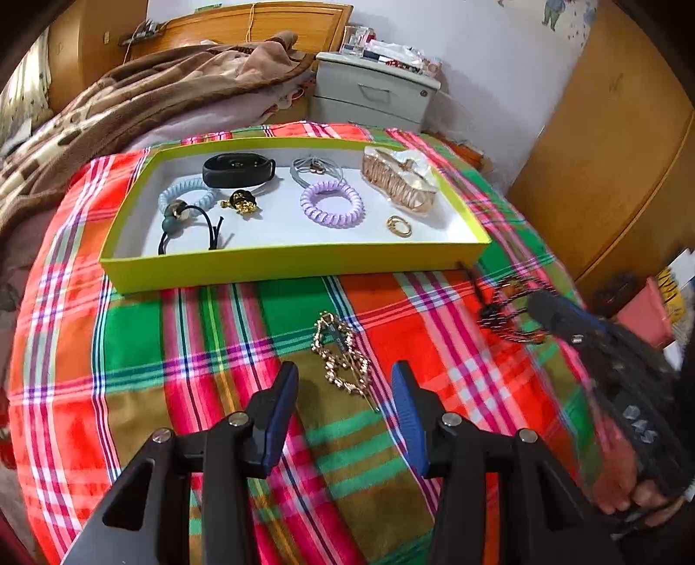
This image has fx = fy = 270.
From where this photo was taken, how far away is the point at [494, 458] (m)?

0.063 metres.

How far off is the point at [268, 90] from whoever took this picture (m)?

0.510 metres.

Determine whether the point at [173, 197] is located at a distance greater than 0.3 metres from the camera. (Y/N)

N.

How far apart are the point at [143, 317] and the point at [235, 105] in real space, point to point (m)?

0.549 metres.

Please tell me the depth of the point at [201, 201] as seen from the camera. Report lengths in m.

0.181 metres.

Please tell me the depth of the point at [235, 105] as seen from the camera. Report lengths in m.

0.441 metres.

